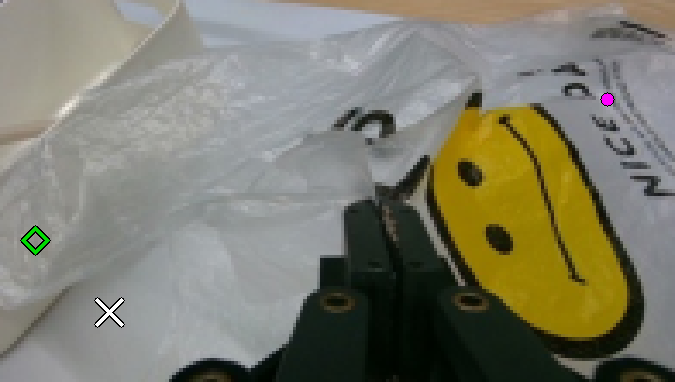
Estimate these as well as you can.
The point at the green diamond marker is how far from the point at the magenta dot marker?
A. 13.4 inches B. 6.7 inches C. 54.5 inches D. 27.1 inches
A

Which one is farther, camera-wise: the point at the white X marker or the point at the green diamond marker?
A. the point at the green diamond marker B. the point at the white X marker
B

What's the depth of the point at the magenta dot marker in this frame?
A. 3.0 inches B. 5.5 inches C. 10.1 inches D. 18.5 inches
C

